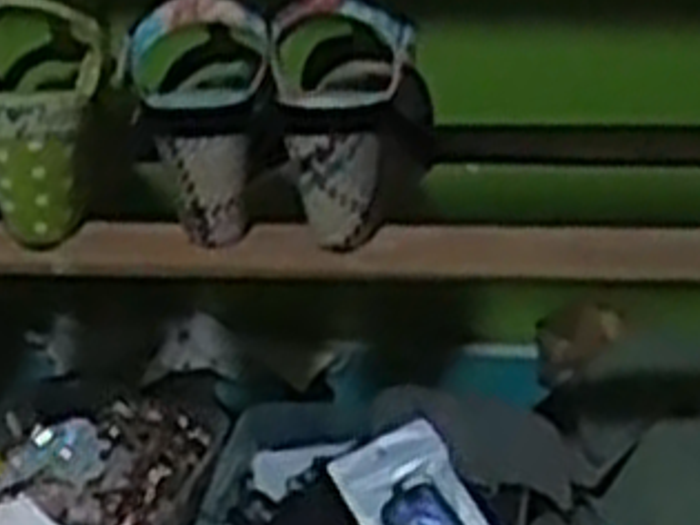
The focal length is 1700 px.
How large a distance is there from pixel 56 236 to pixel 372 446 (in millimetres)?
230

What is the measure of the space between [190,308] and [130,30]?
1.261ft

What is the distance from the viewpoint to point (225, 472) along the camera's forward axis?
1.104 meters

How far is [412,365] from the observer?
1.341 metres

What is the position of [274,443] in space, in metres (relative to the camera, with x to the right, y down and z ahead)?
(-0.049, 0.119, 1.124)

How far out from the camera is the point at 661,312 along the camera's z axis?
3.993 ft

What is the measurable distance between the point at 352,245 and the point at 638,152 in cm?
20.9

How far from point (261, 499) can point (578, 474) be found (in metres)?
0.208

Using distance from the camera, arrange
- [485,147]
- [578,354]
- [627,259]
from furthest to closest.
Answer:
1. [578,354]
2. [485,147]
3. [627,259]

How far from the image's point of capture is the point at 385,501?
3.292ft

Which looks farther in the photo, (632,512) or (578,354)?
(578,354)

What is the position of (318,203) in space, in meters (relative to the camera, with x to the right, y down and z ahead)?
(-0.017, -0.032, 0.922)

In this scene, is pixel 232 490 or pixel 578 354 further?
pixel 578 354

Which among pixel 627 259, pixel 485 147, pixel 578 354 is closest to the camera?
pixel 627 259

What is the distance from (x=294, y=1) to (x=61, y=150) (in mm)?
149

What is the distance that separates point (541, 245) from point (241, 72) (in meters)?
0.227

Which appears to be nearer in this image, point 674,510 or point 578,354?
point 674,510

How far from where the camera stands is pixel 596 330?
1.244m

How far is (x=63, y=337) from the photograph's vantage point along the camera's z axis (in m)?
1.304

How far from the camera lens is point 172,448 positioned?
108.4 cm

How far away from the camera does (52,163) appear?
92.8 centimetres

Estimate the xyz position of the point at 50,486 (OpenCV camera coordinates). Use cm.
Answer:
(-18.3, 13.7, 105.7)

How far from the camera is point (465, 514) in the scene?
100.9 centimetres
